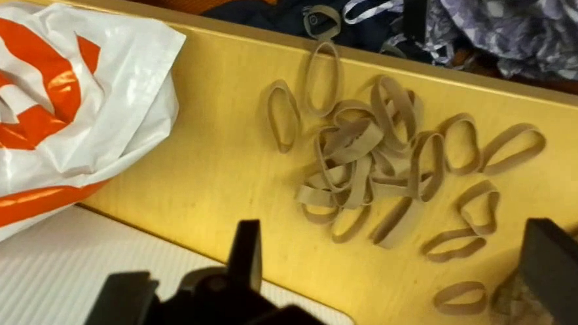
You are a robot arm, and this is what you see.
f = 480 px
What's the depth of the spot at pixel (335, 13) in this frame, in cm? about 56.8 cm
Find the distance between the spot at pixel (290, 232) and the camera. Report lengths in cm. about 41.8 cm
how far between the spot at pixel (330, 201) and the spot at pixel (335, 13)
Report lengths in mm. about 268 mm
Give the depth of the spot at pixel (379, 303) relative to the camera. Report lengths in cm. about 45.5 cm
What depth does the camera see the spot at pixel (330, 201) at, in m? about 0.397 m
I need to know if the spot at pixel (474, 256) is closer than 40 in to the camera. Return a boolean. true
